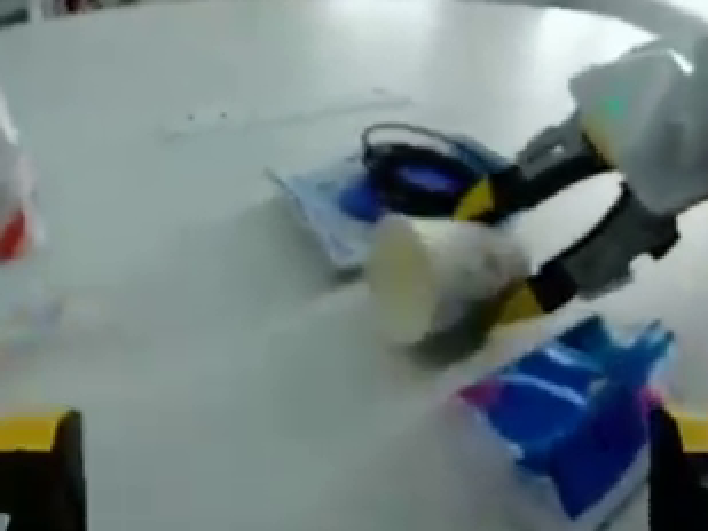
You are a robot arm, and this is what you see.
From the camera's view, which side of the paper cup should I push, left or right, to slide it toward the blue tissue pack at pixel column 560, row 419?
Left.
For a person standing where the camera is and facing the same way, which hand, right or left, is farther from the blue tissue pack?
Left.
